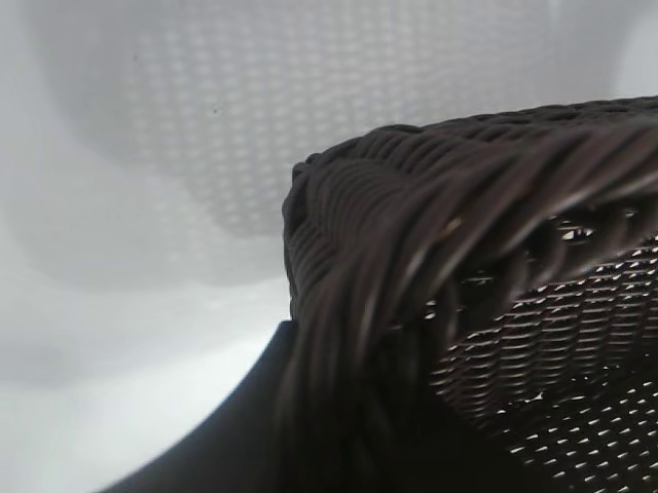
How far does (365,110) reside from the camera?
0.856 feet

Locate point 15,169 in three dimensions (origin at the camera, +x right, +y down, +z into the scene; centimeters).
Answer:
(-12.5, -2.4, 20.9)

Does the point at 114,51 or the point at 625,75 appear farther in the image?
the point at 625,75

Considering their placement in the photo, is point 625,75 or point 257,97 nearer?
point 257,97

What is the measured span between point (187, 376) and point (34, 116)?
0.135 meters

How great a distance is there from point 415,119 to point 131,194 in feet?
0.469

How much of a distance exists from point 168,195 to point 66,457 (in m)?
0.133

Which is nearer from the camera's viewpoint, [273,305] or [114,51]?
[114,51]

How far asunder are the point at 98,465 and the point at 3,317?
0.087 m

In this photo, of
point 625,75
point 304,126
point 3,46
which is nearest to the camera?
point 3,46

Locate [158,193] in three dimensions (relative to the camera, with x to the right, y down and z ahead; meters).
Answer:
(-0.077, -0.017, 0.232)

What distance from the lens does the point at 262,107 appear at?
0.786ft

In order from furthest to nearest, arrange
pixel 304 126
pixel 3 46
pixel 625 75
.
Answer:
1. pixel 625 75
2. pixel 304 126
3. pixel 3 46

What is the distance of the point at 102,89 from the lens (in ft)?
0.698

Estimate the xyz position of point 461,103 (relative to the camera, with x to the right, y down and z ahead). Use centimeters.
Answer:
(6.6, -6.9, 28.1)

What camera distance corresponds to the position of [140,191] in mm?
229

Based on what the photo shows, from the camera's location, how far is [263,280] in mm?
264

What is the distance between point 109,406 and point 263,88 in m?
0.164

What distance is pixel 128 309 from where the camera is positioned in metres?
0.241

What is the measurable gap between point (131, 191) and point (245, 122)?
58mm

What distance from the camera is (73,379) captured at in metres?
0.241

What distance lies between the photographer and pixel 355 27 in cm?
24.7

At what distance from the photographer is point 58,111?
20.9 cm
